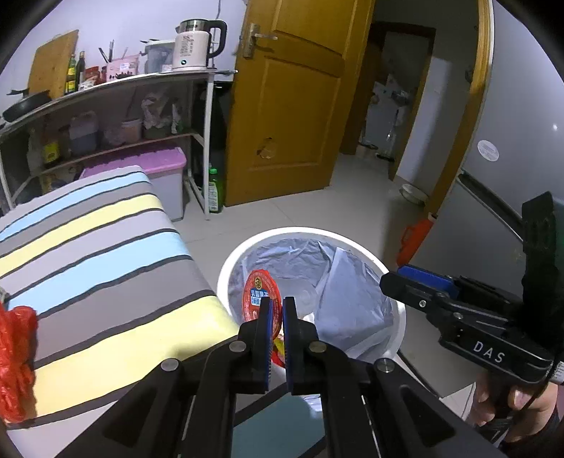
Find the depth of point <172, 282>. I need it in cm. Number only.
17.6
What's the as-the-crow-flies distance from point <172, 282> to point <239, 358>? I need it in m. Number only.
0.136
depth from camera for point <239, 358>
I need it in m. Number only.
0.069
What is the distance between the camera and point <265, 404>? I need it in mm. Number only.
110
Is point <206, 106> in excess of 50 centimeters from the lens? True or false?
True
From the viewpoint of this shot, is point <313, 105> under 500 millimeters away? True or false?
False
